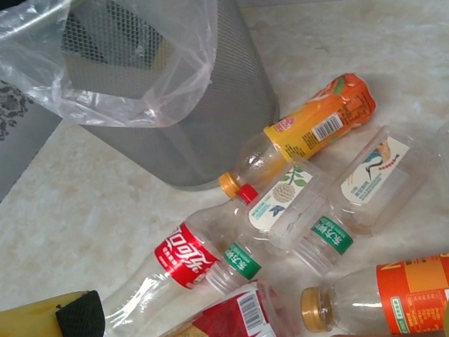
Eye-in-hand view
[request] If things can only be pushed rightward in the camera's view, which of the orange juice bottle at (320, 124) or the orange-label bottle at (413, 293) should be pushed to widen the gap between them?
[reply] the orange-label bottle
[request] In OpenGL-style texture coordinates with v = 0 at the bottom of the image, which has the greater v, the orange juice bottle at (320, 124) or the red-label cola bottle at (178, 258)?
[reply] the orange juice bottle
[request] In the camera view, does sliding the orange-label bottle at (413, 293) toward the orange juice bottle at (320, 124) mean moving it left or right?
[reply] left
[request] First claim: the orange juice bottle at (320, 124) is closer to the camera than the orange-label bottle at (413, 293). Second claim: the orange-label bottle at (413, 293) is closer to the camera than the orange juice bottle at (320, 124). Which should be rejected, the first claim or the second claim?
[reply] the first claim
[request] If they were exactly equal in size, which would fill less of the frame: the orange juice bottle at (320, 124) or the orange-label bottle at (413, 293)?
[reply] the orange juice bottle
